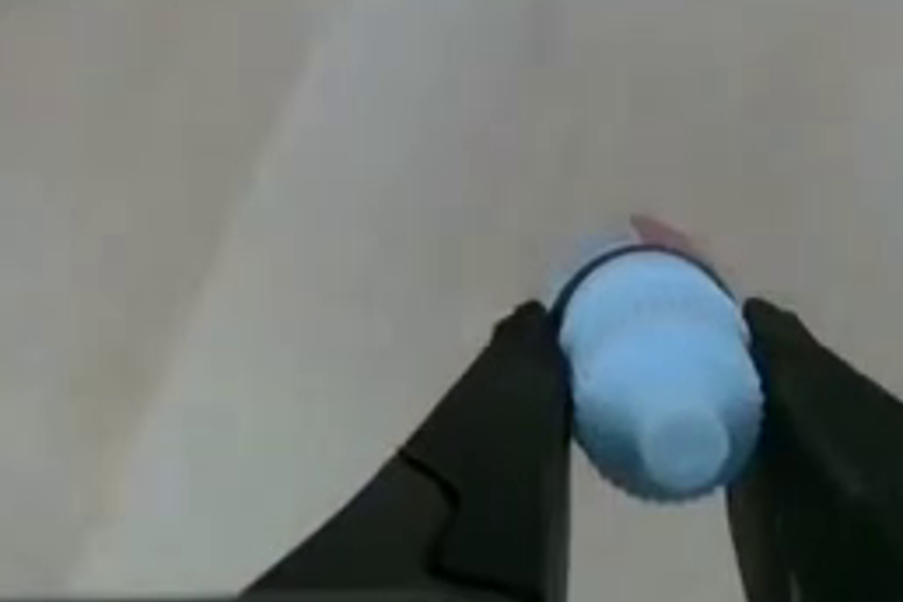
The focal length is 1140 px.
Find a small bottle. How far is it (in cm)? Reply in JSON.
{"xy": [649, 365], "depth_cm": 8.6}
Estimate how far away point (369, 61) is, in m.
0.153
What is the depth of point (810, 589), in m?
0.076
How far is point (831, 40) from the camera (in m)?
0.151
